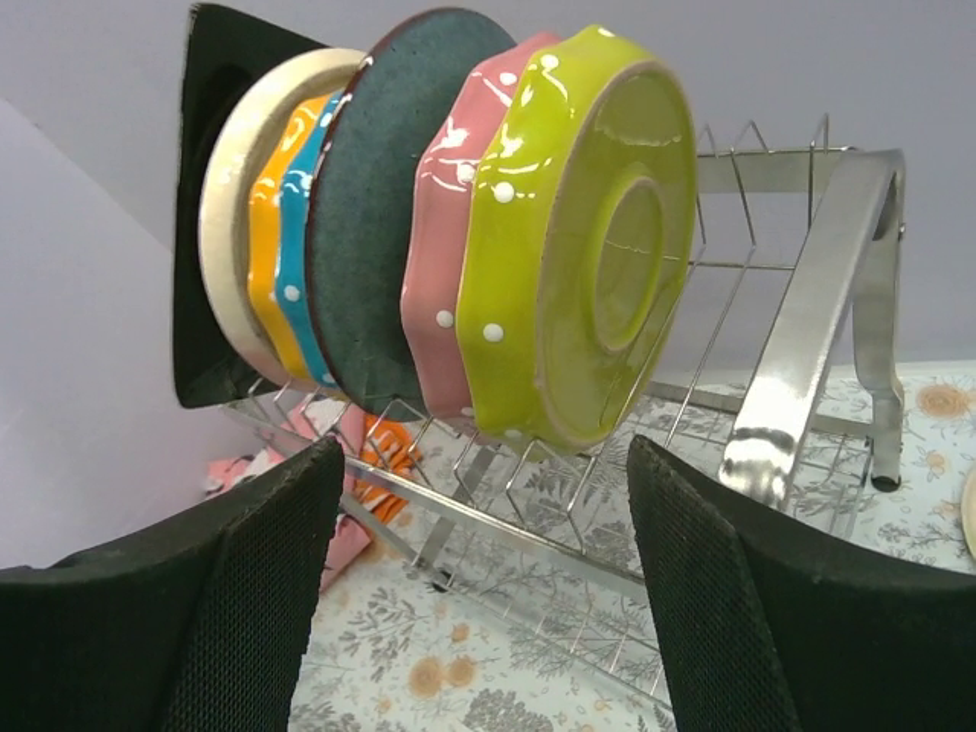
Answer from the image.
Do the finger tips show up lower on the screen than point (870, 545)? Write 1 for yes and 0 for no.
0.

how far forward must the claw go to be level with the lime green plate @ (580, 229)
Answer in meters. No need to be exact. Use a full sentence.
Only counting the approach direction, the lime green plate @ (580, 229) is forward of the fingertip plane by 0.10 meters.

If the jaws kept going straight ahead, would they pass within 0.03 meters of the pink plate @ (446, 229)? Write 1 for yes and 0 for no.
1

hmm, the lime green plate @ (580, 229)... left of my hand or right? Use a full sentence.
Compared with the jaws, the lime green plate @ (580, 229) is off to the right.

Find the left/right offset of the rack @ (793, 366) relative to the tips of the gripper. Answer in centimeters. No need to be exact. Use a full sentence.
The lateral move that lines the hand up with the rack @ (793, 366) is 10 centimeters to the right.

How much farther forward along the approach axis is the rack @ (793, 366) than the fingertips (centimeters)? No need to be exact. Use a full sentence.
In the pointing direction, the distance still to close between the jaws and the rack @ (793, 366) is 4 centimeters.

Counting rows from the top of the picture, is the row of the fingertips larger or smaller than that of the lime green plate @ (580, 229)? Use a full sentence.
The row number is larger for the fingertips.

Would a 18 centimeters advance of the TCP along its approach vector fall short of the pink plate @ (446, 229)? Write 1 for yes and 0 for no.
0

